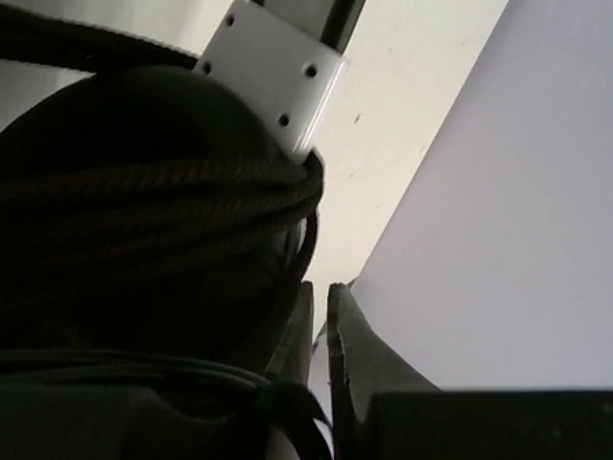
Input: How far is the spot at x=530, y=397 from where the picture was taken?
[A] 5.4 centimetres
[B] 3.2 centimetres
[C] 1.9 centimetres
Output: [B]
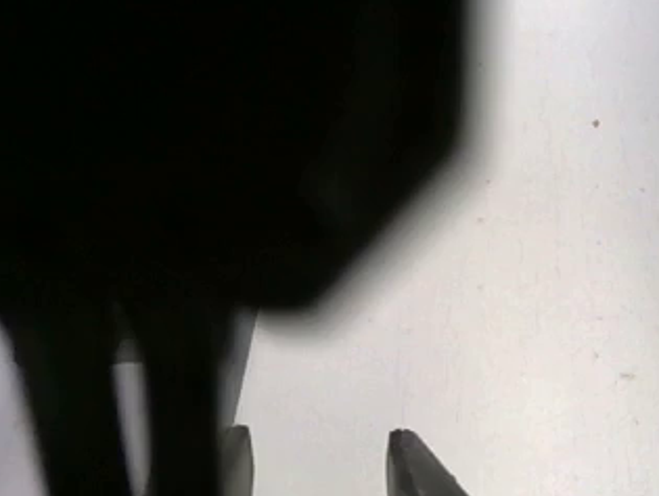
Input: How far is the spot at x=567, y=214 from where the picture was taken?
[A] 32.0 centimetres
[B] 70.4 centimetres
[C] 47.4 centimetres
Output: [C]
